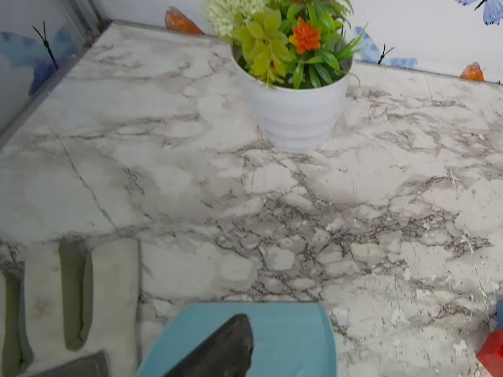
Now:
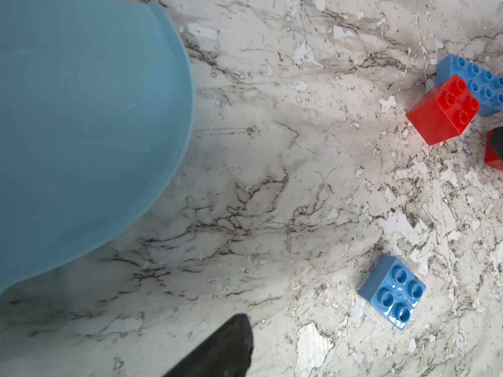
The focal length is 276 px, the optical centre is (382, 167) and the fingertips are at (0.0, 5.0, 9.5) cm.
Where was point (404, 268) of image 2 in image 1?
out of view
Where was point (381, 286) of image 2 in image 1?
out of view
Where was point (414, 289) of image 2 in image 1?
out of view
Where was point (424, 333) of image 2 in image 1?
out of view
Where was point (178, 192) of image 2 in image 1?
out of view
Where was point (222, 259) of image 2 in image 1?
out of view
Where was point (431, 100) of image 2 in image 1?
[493, 351]
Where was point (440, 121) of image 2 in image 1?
out of view
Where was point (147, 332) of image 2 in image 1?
out of view
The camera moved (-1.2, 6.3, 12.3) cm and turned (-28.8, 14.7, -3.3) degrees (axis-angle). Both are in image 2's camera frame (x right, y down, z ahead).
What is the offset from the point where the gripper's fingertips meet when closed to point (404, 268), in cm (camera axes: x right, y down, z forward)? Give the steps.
In image 1: out of view, so can't triangulate
Depth: about 18.5 cm
Right of the camera: about 1.5 cm
Down from the camera: about 6.3 cm
Offset = (right, down, depth) - fingertips = (1.5, 6.3, 18.5) - (0.0, 5.0, 9.5) = (1.5, 1.3, 9.0) cm
Would closing now pinch that exact spot? no
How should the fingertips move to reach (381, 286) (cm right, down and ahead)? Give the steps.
In image 1: out of view, so can't triangulate
Depth: about 18.0 cm
Right of the camera: about 0.0 cm
Down from the camera: about 7.2 cm
Offset = (right, down, depth) - fingertips = (0.0, 7.2, 18.0) - (0.0, 5.0, 9.5) = (0.0, 2.2, 8.5) cm
Would closing now pinch that exact spot? no
